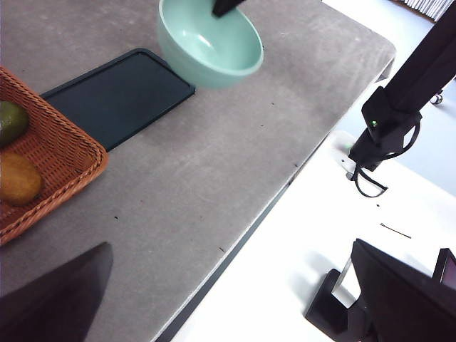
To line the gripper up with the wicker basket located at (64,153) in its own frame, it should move 0.250 metres left and 0.071 metres down.
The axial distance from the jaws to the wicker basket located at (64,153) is 0.352 metres.
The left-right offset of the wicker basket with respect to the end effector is 0.250 metres left.
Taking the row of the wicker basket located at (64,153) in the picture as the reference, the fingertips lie below it.
